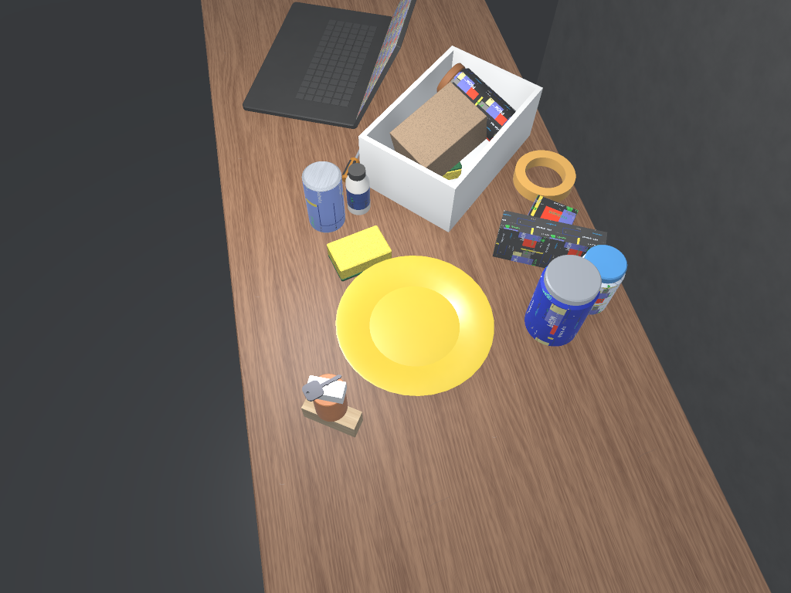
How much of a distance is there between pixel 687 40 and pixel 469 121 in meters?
0.52

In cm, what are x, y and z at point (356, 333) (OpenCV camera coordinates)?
(-6.3, 5.9, 99.0)

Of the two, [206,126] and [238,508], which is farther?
[206,126]

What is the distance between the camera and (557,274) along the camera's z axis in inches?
35.07

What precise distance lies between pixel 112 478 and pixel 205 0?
1.21 m

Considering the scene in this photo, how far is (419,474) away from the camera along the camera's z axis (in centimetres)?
88.8

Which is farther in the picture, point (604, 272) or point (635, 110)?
point (635, 110)

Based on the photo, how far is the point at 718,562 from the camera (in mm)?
833

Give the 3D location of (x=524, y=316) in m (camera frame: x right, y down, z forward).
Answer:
(0.215, 0.033, 1.014)

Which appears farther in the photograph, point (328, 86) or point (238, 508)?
point (238, 508)

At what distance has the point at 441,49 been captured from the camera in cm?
136.2

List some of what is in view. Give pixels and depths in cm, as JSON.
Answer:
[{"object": "laptop", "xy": [327, 63], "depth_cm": 131.6}, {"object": "plate", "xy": [415, 325], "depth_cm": 100.6}]

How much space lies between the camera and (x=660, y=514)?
0.86 meters

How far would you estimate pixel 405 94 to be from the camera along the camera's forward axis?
111.6 cm

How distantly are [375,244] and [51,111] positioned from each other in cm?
182.1

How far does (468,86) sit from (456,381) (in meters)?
0.54

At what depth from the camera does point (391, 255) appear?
3.458ft

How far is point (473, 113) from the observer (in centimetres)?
106.4
